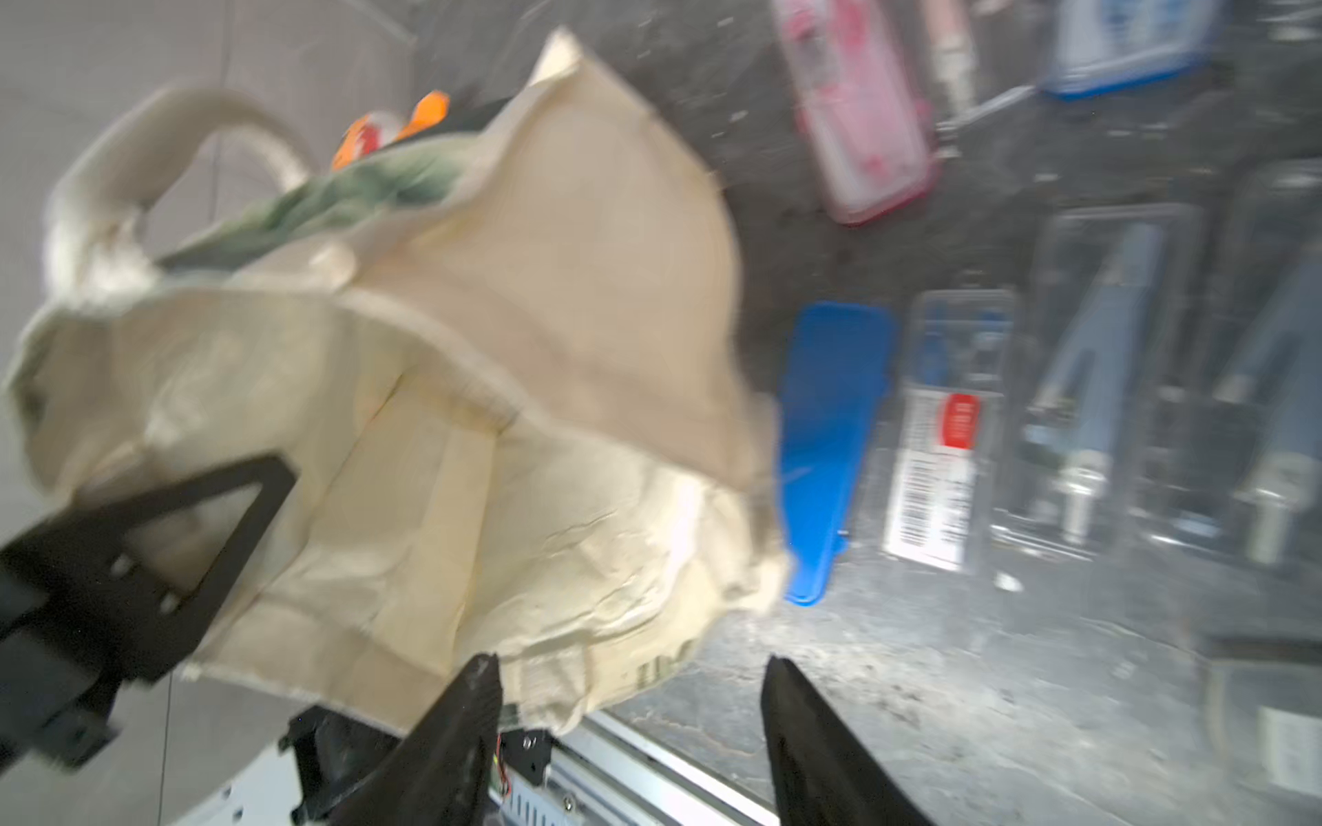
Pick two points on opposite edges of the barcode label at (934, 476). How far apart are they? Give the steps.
Real size ~ 8.3 cm
Opposite edges: (922, 561), (947, 392)
Size in pixels = sqrt((947 - 922)**2 + (561 - 392)**2) = 171 px
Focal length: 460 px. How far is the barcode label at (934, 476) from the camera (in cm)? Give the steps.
Distance from the camera = focal length * real size / size in pixels = 460 * 8.3 / 171 = 22.3 cm
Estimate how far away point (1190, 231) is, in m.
0.190
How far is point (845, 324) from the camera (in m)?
0.267
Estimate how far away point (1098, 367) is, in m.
0.204
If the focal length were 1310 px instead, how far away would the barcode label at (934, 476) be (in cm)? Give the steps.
Distance from the camera = focal length * real size / size in pixels = 1310 * 8.3 / 171 = 63.6 cm
